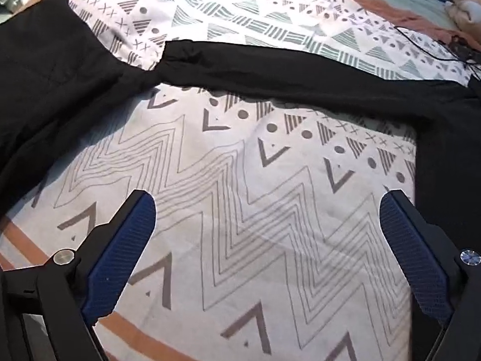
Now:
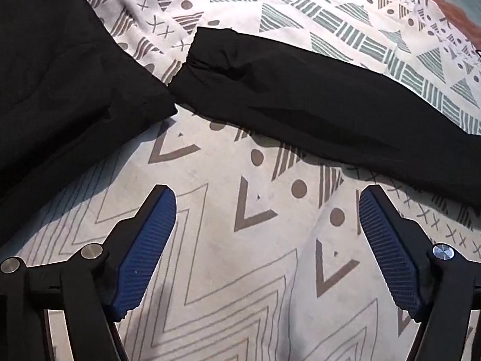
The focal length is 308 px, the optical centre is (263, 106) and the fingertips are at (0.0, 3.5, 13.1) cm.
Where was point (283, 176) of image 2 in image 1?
[231, 109]
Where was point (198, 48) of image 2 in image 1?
[168, 51]
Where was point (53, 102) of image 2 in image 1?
[86, 76]
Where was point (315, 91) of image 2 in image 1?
[247, 62]
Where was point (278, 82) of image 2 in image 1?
[222, 61]
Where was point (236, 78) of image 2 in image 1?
[194, 63]
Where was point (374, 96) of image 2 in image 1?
[297, 62]
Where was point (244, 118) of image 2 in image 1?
[202, 81]
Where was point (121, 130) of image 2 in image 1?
[128, 90]
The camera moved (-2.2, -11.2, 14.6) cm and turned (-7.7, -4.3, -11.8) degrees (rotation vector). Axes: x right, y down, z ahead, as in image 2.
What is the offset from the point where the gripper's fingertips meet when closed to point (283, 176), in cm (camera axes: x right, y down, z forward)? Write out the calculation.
Same point in image 1: (231, 109)
Lens distortion: small
Without the rotation = (231, 109) rotated by (7.7, 4.3, 11.8) degrees = (258, 63)
Shift in y = 63 − 176 = -113 px
Pixels from centre = 63 − 106 = -43 px
Depth = (focal length × move down − pixels from centre × move ahead) / shift = (308 × (-11.2) − (-43) × 14.6) / (-113) = (-3449.6 − (-627.8)) / (-113) = -2821.8 / (-113) = 25.0 cm
Right of the camera = (x − centre x) × depth / focal length = (283 − 263) × 25.0 / 308 = 1.6 cm
Down from the camera = (y − centre y) × depth / focal length = (176 − 106) × 25.0 / 308 = 5.7 cm
Offset = (right, down, depth) − fingertips = (1.6, 5.7, 25.0) − (0.0, 3.5, 13.1) = (1.6, 2.2, 11.9) cm
Is that point where the fingertips would close? no
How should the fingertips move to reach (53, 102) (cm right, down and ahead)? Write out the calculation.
Same point in image 1: (86, 76)
Lens distortion: too large to triangulate
Estimated depth ≈ 17.2 cm
Right of the camera ≈ -14.1 cm
Down from the camera ≈ -0.3 cm
Offset = (right, down, depth) − fingertips = (-14.1, -0.3, 17.2) − (0.0, 3.5, 13.1) = (-14.1, -3.8, 4.1) cm
Is that point where the fingertips would close? no
